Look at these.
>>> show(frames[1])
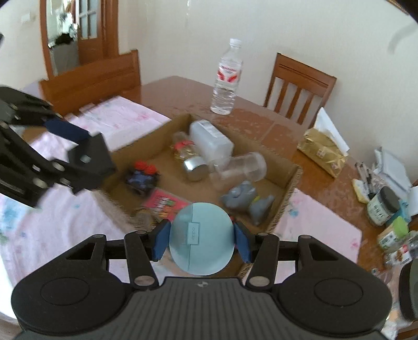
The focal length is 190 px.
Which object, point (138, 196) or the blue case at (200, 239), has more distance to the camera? Point (138, 196)
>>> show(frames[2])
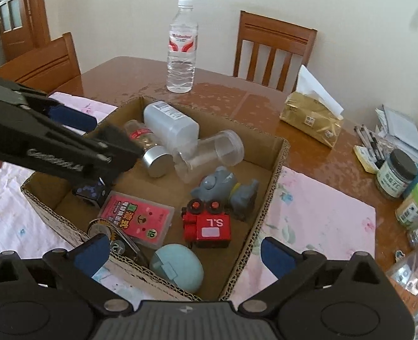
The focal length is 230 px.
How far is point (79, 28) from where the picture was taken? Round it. About 134 cm
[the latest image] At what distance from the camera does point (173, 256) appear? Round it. About 22 cm
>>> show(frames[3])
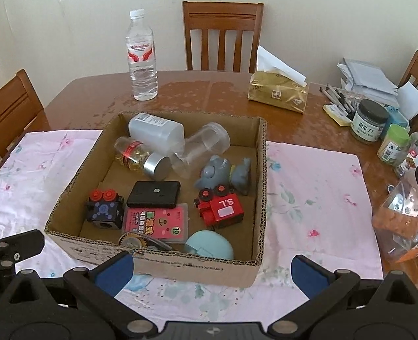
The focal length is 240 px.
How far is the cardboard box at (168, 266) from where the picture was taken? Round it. About 24 cm
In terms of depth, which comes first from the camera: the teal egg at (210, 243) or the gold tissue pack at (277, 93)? The teal egg
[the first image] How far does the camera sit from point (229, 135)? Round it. About 36 cm
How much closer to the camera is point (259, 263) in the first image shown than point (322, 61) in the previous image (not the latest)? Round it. 94 cm
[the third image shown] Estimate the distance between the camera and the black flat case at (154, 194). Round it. About 32 cm
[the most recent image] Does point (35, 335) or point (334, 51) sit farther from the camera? Point (334, 51)
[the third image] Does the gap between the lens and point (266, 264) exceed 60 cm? No
